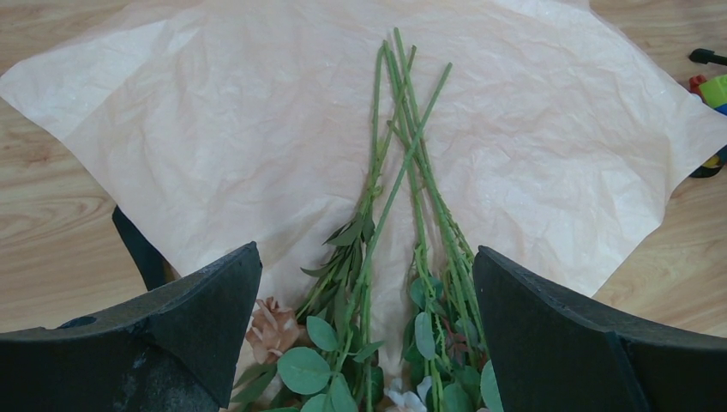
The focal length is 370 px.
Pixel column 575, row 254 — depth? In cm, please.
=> Approximately 38.6 cm.
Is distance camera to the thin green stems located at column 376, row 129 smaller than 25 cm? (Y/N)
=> N
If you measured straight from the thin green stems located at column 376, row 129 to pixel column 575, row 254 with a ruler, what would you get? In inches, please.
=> Close to 9.7 in.
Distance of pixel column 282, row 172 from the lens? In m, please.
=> It's about 0.349 m away.
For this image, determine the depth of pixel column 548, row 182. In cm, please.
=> Looks like 39.2 cm.
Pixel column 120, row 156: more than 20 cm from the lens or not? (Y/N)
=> Y
